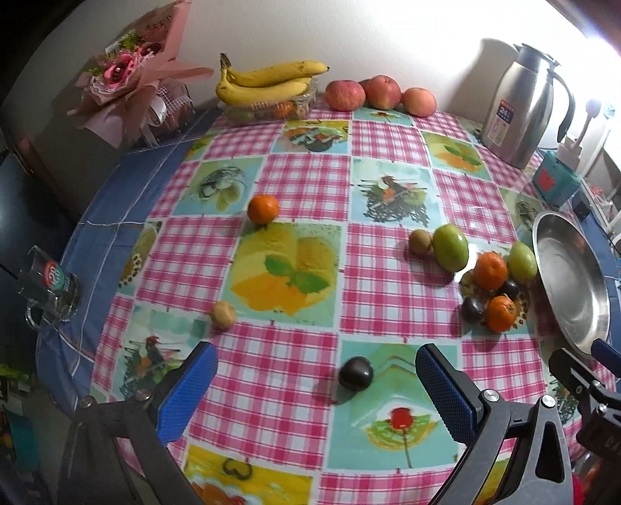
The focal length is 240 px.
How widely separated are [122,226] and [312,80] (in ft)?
1.461

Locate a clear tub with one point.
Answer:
(262,112)

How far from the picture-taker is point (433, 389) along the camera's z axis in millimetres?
86

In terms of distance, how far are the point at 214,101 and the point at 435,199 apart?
554mm

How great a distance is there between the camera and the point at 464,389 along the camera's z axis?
0.067 m

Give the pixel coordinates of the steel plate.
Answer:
[569, 311]

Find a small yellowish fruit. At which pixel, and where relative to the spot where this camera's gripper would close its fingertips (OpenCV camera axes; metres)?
[223,314], offset (-0.081, 0.001, 0.070)

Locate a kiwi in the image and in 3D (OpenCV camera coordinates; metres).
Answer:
(420,242), at (0.107, -0.032, 0.224)

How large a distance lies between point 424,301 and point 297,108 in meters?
0.381

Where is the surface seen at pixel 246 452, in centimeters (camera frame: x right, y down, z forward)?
(-5.8, 15.2, 15.5)

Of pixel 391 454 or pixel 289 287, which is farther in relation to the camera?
pixel 289 287

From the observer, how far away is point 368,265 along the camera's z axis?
0.778 feet

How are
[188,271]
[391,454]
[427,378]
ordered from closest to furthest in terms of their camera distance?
[427,378]
[391,454]
[188,271]

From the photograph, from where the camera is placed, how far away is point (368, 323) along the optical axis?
21.0 centimetres

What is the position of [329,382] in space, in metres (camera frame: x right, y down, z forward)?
(0.012, 0.092, 0.186)

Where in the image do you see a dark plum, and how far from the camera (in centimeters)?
(355, 373), 17.0 centimeters

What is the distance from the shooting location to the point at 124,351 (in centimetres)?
20.1

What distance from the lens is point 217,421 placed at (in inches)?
6.69

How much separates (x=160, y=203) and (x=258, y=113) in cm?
24.1

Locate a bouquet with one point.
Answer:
[132, 84]

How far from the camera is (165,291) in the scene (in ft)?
0.772

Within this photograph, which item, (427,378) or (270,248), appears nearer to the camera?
(427,378)

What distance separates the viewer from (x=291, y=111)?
1.191 feet
